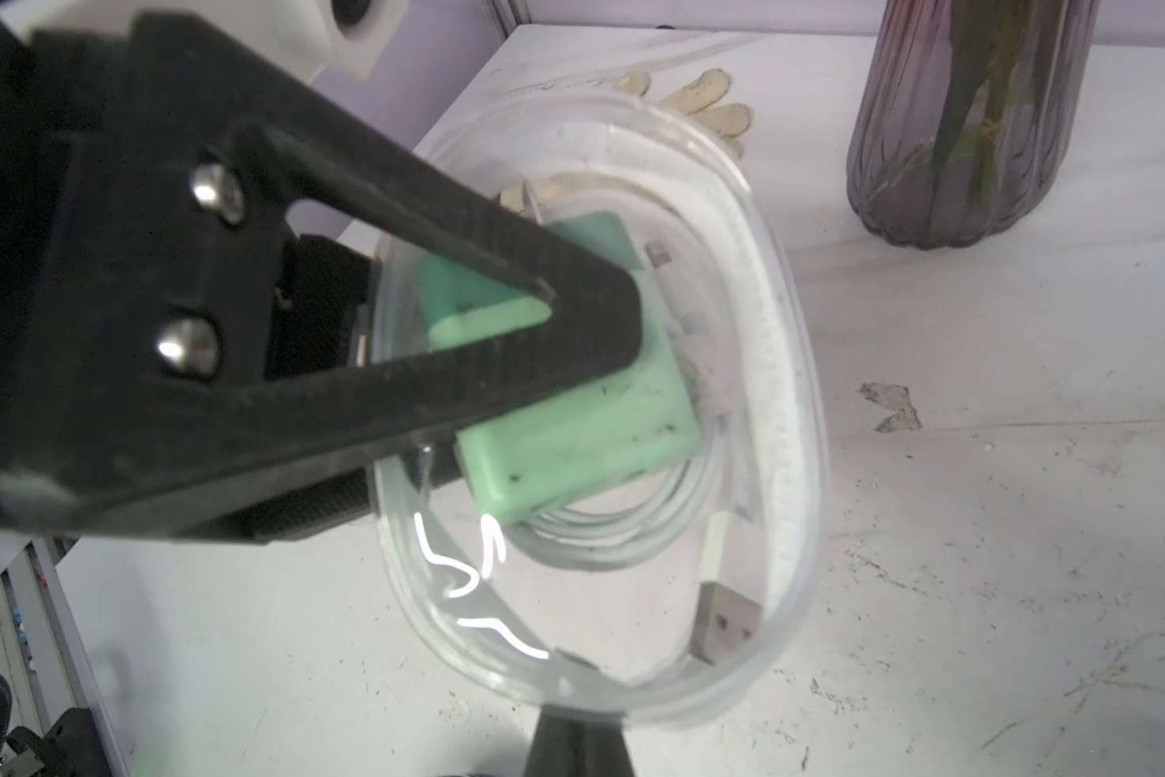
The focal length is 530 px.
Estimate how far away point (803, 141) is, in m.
0.387
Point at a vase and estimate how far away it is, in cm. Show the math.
Location: (979, 64)
Opposite edges: (869, 72), (1072, 118)
Span in the image = sqrt((1072 - 869)^2 + (118 - 72)^2) = 208 px
Physical span: about 9.9 cm
Depth = focal length * physical span / span in the image = 530 * 9.9 / 208 = 25.2 cm
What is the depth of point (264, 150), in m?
0.077
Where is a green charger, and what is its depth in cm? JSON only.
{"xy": [616, 429], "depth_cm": 9.2}
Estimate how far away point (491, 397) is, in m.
0.080
